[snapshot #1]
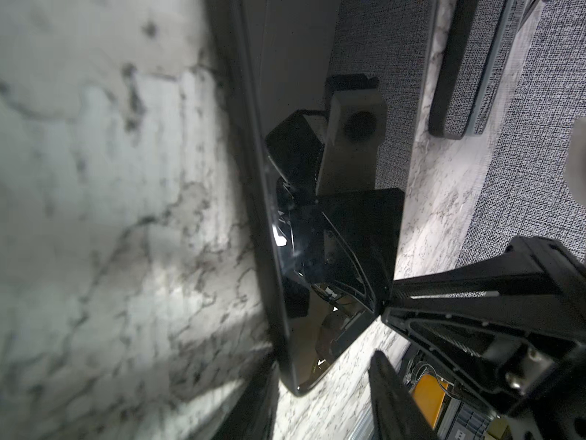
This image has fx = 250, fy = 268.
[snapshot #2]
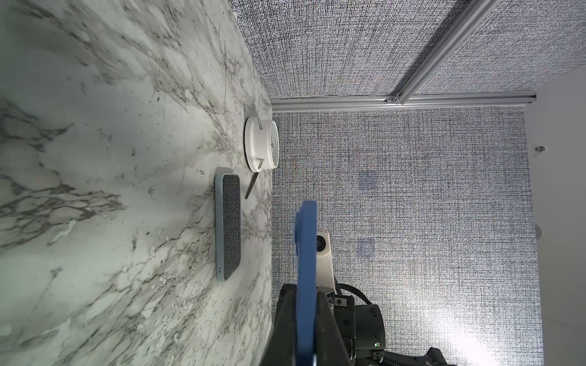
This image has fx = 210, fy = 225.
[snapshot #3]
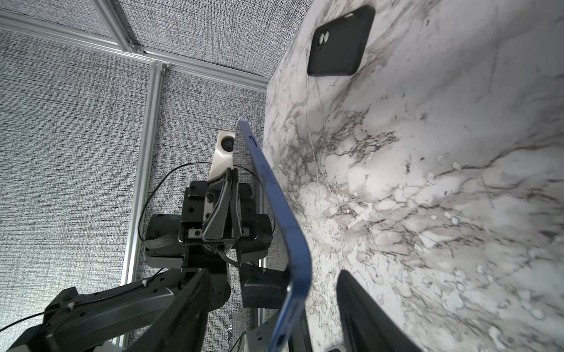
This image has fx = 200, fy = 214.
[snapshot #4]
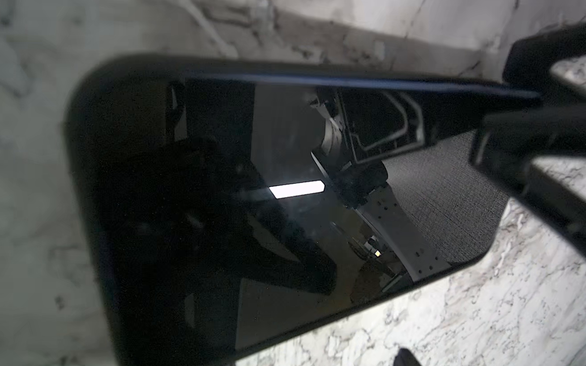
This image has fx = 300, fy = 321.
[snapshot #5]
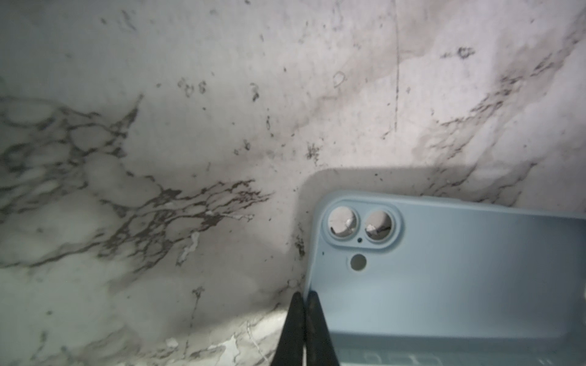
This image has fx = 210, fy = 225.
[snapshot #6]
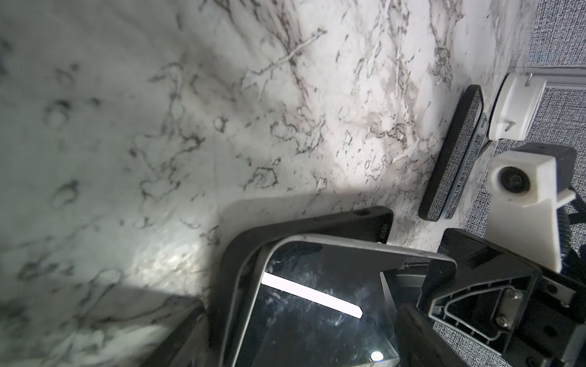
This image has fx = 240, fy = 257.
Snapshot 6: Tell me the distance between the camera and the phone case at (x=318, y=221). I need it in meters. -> 0.120 m
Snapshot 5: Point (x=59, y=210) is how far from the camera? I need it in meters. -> 0.076 m
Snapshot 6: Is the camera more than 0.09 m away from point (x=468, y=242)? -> Yes
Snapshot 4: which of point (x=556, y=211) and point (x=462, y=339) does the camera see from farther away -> Point (x=462, y=339)
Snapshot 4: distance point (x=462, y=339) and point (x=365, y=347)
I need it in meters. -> 0.085 m
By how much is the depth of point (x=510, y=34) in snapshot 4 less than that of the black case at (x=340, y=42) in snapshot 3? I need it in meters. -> 0.172 m
